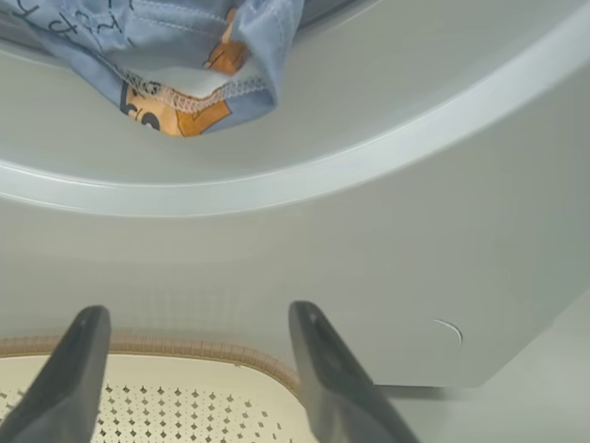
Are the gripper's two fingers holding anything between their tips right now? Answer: No, nothing.
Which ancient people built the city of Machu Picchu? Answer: The Inca
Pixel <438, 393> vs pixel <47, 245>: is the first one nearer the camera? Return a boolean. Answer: False
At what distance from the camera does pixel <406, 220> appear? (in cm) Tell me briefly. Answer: 26.1 cm, roughly.
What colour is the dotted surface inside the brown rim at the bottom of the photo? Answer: It is a pale cream colour.
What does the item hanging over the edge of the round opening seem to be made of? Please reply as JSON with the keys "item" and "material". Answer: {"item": "hanging item", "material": "fabric"}
